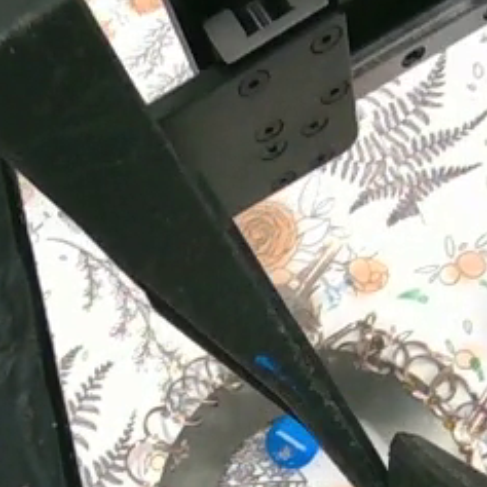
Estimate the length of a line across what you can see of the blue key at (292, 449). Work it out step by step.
True size ~ 2.3 cm
Edge pixels: (269, 425), (306, 463)
Apparent size = sqrt((306 - 269)**2 + (463 - 425)**2) = 53 px
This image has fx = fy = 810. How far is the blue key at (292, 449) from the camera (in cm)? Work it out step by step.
Distance from the camera = focal length * true size / apparent size = 810 * 2.3 / 53 = 35.2 cm
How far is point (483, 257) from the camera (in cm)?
34.5
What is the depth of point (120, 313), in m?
0.398
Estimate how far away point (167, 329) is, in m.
0.386
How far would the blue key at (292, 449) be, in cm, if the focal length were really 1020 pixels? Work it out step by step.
Distance from the camera = focal length * true size / apparent size = 1020 * 2.3 / 53 = 44.3 cm
